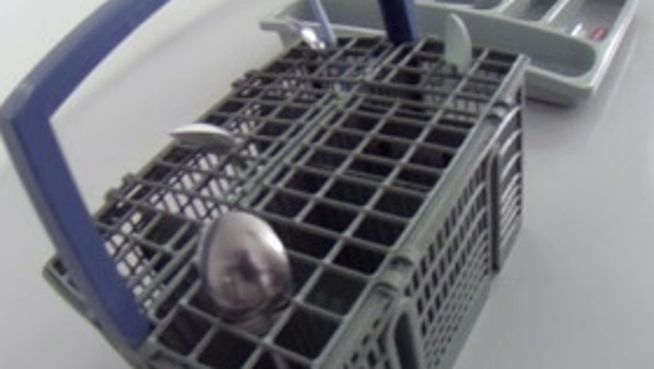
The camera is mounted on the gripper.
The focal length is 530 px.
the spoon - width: 2.7 centimetres
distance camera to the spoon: 15.6 centimetres
